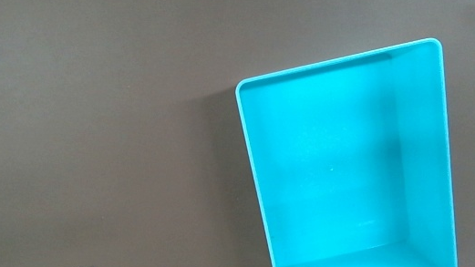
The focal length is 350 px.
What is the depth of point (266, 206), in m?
0.542
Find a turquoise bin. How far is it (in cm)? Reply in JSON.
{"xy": [346, 137], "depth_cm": 52.1}
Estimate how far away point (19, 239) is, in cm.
54.1
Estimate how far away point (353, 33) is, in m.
0.489
